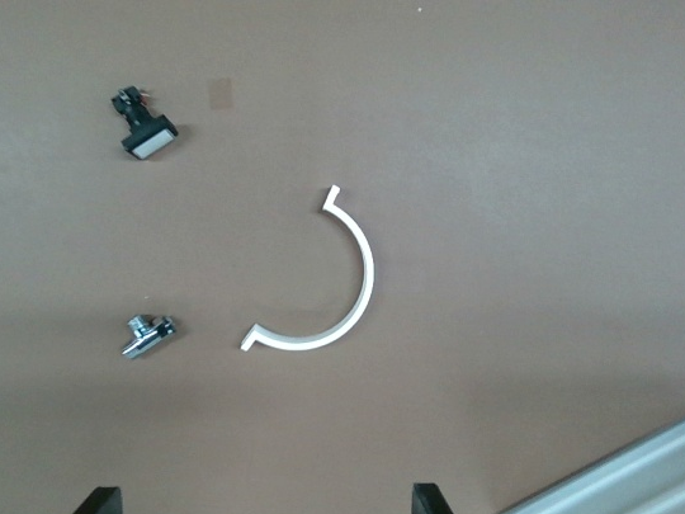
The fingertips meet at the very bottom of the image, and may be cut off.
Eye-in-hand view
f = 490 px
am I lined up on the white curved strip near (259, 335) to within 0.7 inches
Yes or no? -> no
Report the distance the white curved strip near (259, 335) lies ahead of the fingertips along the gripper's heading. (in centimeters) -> approx. 35.5 centimeters
